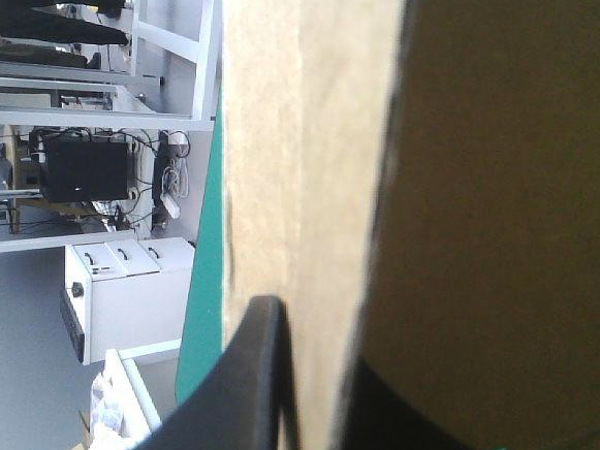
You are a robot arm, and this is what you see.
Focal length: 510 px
The actual distance between the surface at (5, 334) and the surface at (234, 370) is close to 9.8 feet.
The actual distance between the surface at (208, 431) and the surface at (178, 22) is close to 8.1 feet.
The actual distance between the surface at (52, 332) and the surface at (76, 225) is close to 1.9 feet.
Along the camera's viewing axis, the surface at (178, 22) is 7.5 feet out.
In camera coordinates, the surface at (52, 332) has a depth of 8.8 feet.
The surface at (17, 137) appears at a camera distance of 8.5 feet.
